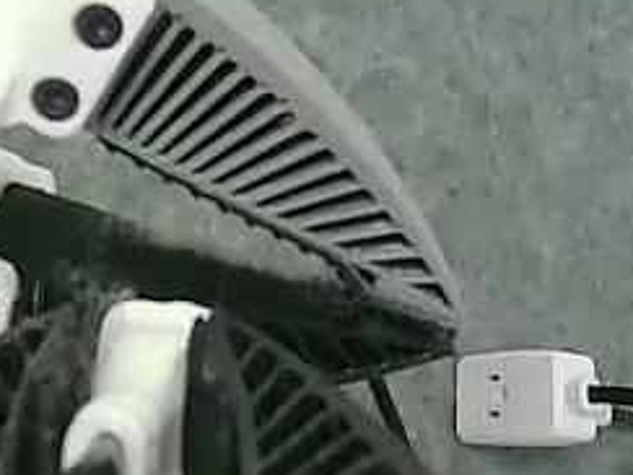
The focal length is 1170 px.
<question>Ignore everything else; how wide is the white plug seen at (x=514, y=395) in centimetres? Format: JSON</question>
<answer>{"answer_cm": 2.9}</answer>
